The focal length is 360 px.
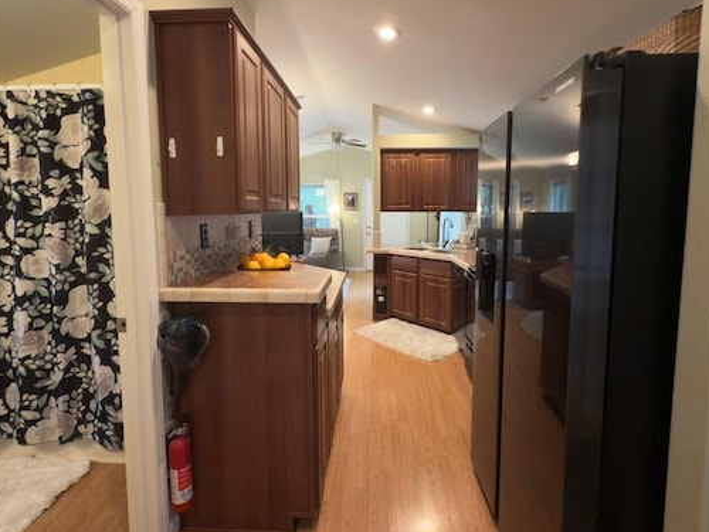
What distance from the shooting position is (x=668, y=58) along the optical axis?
0.86 meters

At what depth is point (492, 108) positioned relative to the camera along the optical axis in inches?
151

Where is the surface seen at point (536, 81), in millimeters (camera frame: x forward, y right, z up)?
(2999, 1577, 1606)

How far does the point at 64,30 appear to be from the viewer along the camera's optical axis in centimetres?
205

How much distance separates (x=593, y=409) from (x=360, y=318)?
12.3 ft

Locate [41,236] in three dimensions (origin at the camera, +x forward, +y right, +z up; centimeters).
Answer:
(187, -164, 16)

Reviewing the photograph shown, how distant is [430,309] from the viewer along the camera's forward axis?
4135 millimetres

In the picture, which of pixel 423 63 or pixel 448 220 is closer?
pixel 423 63

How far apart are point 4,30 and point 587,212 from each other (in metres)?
3.12

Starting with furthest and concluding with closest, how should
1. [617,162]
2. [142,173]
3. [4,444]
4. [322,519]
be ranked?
[4,444], [322,519], [142,173], [617,162]

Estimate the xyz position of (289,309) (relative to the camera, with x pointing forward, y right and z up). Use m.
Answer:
(1.50, -0.27, -0.17)

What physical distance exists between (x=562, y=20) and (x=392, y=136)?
269 cm

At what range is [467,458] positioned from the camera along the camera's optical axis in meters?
2.15

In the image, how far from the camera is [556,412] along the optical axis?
1080 millimetres

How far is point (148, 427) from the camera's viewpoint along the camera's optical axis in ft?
4.83

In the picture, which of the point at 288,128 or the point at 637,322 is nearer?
the point at 637,322

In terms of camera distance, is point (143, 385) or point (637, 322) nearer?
point (637, 322)

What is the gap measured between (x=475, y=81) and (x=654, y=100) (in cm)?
267

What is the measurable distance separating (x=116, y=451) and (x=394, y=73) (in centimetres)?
359

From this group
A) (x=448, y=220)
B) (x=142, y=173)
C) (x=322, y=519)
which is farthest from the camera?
(x=448, y=220)

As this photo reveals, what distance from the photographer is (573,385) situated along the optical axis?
1.01m

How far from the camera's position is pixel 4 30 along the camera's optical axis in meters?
2.00

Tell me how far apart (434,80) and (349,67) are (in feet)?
2.76
